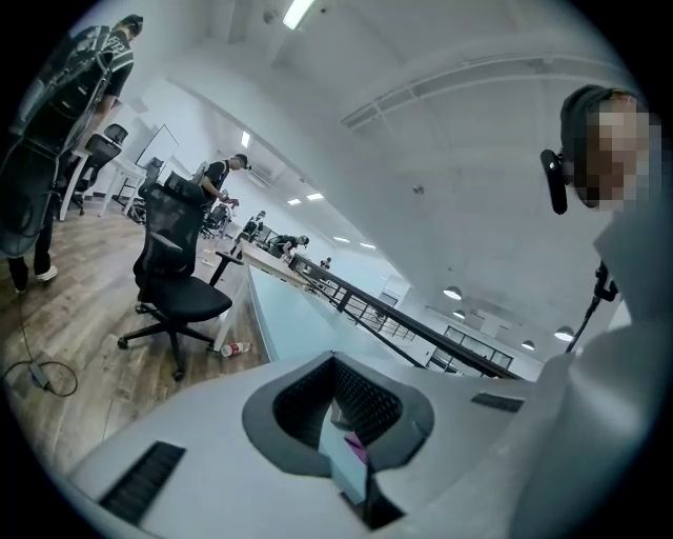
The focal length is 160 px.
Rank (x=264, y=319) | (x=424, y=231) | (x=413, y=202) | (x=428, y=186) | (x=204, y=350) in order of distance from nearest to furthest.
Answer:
(x=264, y=319)
(x=204, y=350)
(x=428, y=186)
(x=413, y=202)
(x=424, y=231)

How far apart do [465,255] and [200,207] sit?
5.058 meters

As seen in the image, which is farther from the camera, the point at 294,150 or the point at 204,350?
the point at 294,150

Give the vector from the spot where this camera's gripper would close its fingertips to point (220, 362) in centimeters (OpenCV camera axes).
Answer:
(-86.5, 65.1, 81.2)

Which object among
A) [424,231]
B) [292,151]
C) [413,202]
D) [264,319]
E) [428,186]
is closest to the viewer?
[264,319]

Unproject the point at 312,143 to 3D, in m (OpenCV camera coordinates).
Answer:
(-0.364, -1.993, 2.143)

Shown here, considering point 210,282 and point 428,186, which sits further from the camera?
point 428,186

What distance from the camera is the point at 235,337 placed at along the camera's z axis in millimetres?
1323

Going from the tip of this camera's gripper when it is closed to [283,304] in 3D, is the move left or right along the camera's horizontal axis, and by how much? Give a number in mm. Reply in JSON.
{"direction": "left", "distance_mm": 263}

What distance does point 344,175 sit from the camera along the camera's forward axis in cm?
259.4

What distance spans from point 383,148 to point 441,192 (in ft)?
4.568

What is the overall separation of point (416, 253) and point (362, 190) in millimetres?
2555

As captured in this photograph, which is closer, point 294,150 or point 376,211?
point 294,150

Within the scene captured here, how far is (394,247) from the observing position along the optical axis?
3.857 metres

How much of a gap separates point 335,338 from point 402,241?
370.8 centimetres

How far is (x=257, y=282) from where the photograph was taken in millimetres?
802

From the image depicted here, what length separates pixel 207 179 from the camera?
1.430 meters

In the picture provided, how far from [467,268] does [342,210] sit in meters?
3.893

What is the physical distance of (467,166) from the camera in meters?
1.851

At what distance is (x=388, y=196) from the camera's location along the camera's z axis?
10.444ft

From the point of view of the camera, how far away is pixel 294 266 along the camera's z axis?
8.697ft

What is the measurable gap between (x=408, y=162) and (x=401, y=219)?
1364 mm

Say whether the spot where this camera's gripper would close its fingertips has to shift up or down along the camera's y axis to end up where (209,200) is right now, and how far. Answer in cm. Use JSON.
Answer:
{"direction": "up", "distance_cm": 90.1}

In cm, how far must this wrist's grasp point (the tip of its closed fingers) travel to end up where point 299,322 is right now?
59.4

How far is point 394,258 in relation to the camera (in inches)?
158.67

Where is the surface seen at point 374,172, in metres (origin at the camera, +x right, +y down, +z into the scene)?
(0.784, -1.923, 2.843)

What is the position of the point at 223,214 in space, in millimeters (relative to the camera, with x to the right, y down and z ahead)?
(-3336, -1607, 4015)
